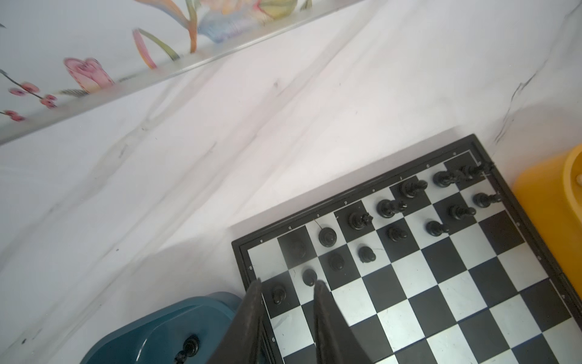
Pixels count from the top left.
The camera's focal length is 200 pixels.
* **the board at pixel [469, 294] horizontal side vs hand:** right
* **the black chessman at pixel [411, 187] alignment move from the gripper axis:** right 139mm, then down 24mm
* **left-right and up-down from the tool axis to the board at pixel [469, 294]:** right 191mm, then down 110mm
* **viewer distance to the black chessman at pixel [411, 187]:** 227mm
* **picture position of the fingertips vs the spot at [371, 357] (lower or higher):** higher
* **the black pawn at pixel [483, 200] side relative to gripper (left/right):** right
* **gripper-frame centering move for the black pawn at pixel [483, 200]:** right 217mm, then down 34mm
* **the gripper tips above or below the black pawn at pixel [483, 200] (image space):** below
